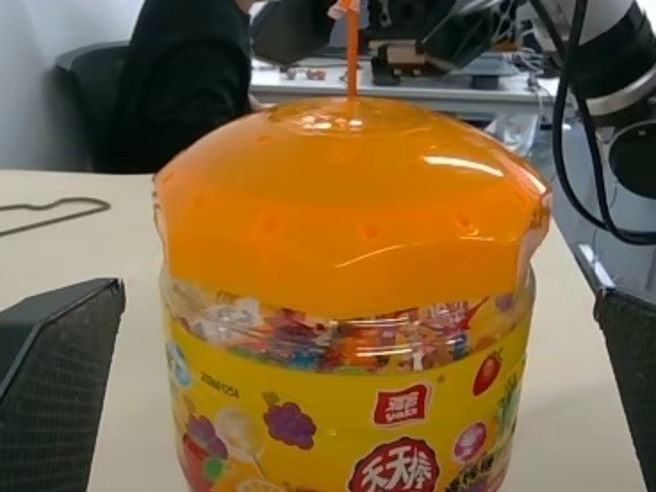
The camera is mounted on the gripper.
Could you estimate how far the spot at (455, 398) is from the camera, in cm? Number only.

17.7

What distance is the spot at (394, 476) from the camera at, in cm? Number only.

18.2

The spot at (635, 359) and the spot at (451, 147): which is further from the camera?

spot at (451, 147)

Estimate the distance between the camera and the spot at (63, 418). (in cm) Number only.

7.6

How far from the camera would you say the spot at (491, 387) is, in cm? Number only.

18.4

Depth estimate for the spot at (286, 195), please. (in cm) Number only.

16.7

For the log: distance between the spot at (286, 195) and the spot at (394, 476), in cm? Number only.

7.8

